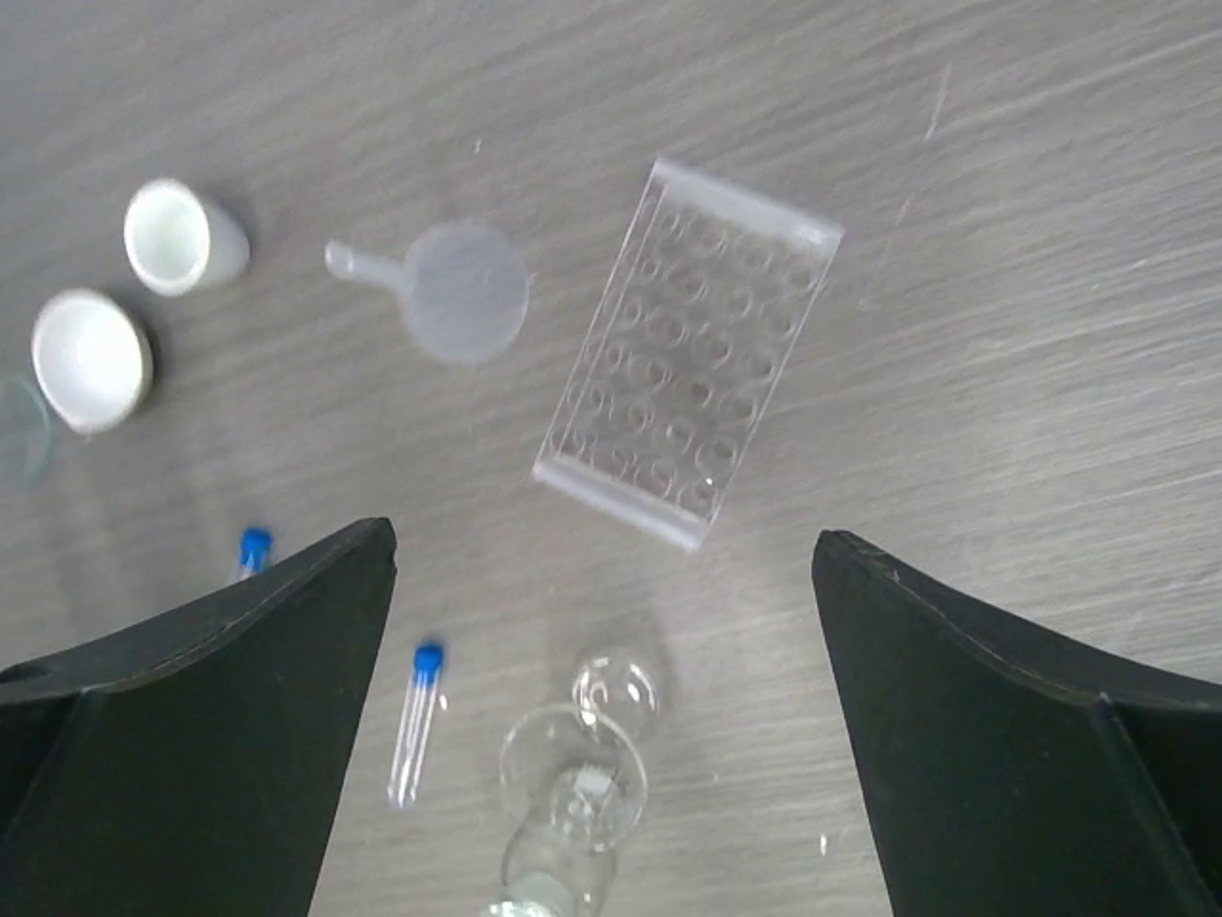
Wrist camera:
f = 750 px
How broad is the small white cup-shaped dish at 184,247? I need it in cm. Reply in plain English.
To grasp the small white cup-shaped dish at 184,247, the gripper must open about 4.9 centimetres.
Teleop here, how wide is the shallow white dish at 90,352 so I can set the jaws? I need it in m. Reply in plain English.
The shallow white dish at 90,352 is approximately 0.069 metres in width.
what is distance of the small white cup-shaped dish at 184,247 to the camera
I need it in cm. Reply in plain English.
The range from the camera to the small white cup-shaped dish at 184,247 is 34.3 centimetres.
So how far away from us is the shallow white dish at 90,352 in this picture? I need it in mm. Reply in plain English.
The shallow white dish at 90,352 sits 373 millimetres from the camera.
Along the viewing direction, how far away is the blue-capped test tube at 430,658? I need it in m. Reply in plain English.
From the viewpoint of this photo, the blue-capped test tube at 430,658 is 0.352 metres away.
